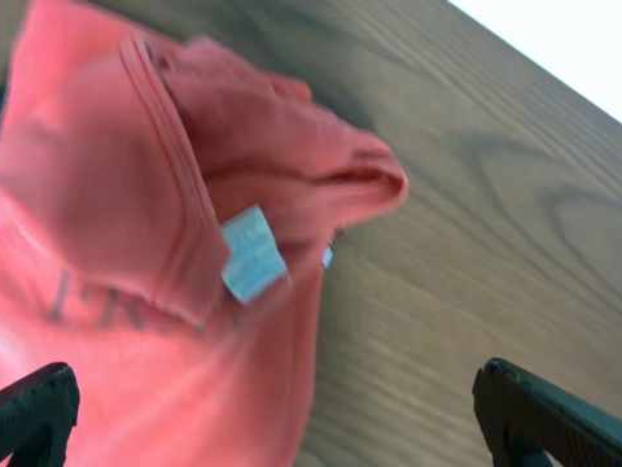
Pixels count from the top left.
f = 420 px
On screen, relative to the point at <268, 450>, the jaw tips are higher.
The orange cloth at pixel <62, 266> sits 0.16 metres from the camera.
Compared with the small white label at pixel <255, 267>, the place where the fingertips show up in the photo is lower.
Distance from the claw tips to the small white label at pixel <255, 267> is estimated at 0.11 metres.
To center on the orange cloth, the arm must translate left.
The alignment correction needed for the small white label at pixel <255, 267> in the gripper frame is 0.01 metres left and 0.03 metres down.
